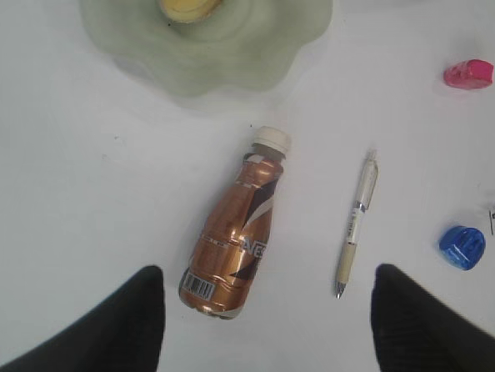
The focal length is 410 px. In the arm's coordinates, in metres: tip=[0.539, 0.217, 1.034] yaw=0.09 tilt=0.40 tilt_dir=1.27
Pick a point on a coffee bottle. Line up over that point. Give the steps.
Coffee bottle: pixel (234, 229)
Spot straight below the gripper: (222, 226)
Gap right in the picture ~ 0.009 m
Gap up in the picture ~ -0.003 m
Picture right, in the arm's axes = (cos(yaw), sin(yaw)) = (cos(0.09), sin(0.09)) = (0.996, 0.090)
Picture up, in the arm's axes = (-sin(yaw), cos(yaw)) = (-0.090, 0.996)
Move = gap right * picture right + gap up * picture up = 0.009 * (0.996, 0.090) + (-0.003) * (-0.090, 0.996) = (0.009, -0.002) m
New position = tip + move = (0.539, 0.217) + (0.009, -0.002) = (0.548, 0.215) m
Length of the move = sqrt(0.009**2 + (-0.002)**2) = 0.009 m
Lined up before moving (within 0.02 m)? 0.009 < 0.02, so yes
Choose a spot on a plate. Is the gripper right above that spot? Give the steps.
Plate: pixel (244, 58)
Spot straight below the gripper: (222, 226)
Gap right in the picture ~ 0.023 m
Gap up in the picture ~ 0.152 m
Picture right, in the arm's axes = (cos(yaw), sin(yaw)) = (cos(0.09), sin(0.09)) = (0.996, 0.090)
Picture up, in the arm's axes = (-sin(yaw), cos(yaw)) = (-0.090, 0.996)
Move = gap right * picture right + gap up * picture up = 0.023 * (0.996, 0.090) + 0.152 * (-0.090, 0.996) = (0.009, 0.153) m
New position = tip + move = (0.539, 0.217) + (0.009, 0.153) = (0.548, 0.370) m
Length of the move = sqrt(0.009**2 + 0.153**2) = 0.153 m
Lined up (within 0.02 m)? 0.153 >= 0.02, so no
